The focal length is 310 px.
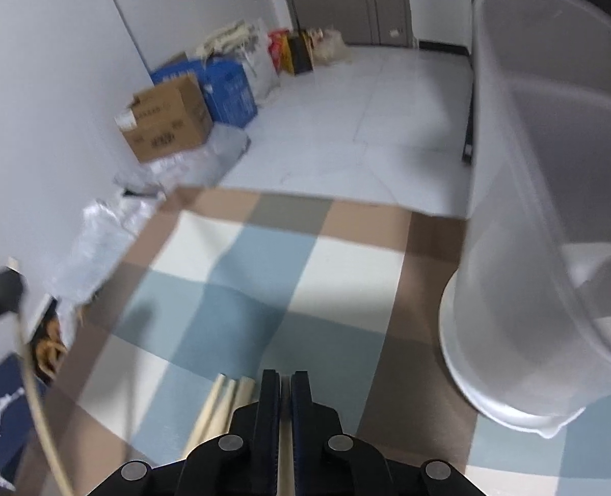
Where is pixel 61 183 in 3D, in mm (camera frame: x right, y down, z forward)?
(-736, -235, 740)

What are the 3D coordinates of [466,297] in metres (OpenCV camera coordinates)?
(0.071, 0.019, 0.124)

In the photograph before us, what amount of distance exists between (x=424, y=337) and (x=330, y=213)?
0.391 ft

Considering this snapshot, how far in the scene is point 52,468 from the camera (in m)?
0.128

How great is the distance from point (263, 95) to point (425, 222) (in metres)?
1.358

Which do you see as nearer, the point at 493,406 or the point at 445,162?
the point at 493,406

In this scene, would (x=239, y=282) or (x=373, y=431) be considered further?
(x=239, y=282)

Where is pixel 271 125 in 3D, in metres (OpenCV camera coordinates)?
(-0.131, -0.508, 1.215)

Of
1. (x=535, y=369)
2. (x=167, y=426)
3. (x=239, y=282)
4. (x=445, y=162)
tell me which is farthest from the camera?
(x=445, y=162)

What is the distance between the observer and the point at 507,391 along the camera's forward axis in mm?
103

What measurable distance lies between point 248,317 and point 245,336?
0.014 m

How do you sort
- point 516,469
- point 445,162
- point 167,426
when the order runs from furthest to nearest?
point 445,162 → point 167,426 → point 516,469

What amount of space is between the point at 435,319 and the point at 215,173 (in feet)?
3.043

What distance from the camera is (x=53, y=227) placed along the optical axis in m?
0.731

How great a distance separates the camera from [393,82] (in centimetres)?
137.3

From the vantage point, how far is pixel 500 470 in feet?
0.354

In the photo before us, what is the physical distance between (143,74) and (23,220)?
0.695 metres

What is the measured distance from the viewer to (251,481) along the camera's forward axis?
2.32 inches

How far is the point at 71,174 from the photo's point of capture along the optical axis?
0.768 m

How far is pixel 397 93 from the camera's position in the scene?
1.280m

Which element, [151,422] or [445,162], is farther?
[445,162]

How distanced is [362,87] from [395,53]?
0.699m

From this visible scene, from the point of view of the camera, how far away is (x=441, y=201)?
2.643 ft
